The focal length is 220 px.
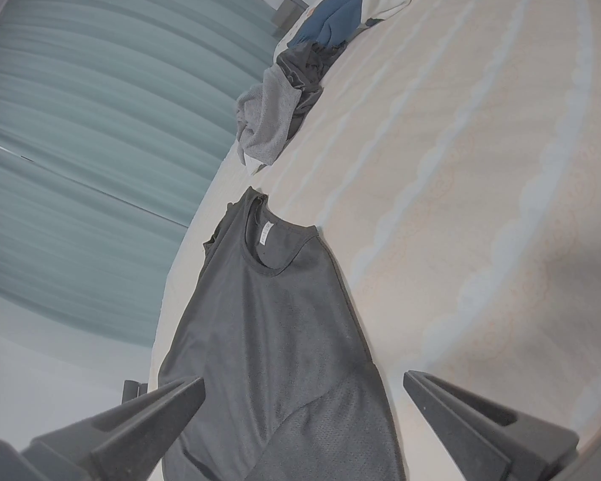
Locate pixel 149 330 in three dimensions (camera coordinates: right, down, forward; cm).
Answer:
(-172.9, 97.7, 204.5)

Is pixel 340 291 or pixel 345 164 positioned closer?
pixel 340 291

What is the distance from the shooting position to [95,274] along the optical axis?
4.992ft

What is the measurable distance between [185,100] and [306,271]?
1600mm

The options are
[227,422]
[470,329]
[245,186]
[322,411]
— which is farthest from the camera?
[245,186]

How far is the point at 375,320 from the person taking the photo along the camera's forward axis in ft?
0.420

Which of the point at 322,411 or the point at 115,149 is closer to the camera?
the point at 322,411

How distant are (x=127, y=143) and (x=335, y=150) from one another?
165.4 cm

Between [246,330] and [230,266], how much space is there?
5.46 inches

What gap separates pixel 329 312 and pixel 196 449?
0.304m

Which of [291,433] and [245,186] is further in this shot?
[245,186]

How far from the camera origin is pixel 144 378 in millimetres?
1791

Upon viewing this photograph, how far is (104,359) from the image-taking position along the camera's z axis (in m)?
1.584

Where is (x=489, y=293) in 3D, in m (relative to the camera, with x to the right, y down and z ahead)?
(0.091, 0.022, 0.083)

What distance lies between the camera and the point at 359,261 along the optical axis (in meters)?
0.159

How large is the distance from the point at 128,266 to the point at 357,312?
214.8cm

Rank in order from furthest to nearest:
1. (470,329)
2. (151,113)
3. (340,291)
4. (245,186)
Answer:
(151,113)
(245,186)
(340,291)
(470,329)

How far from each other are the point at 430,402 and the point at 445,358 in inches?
1.33

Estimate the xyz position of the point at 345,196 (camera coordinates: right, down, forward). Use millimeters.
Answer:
(42, -41, 201)

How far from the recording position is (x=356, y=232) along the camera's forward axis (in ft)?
0.569

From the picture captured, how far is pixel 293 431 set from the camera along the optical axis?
124 millimetres

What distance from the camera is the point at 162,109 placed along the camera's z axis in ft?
3.938

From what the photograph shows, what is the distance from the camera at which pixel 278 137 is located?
375mm
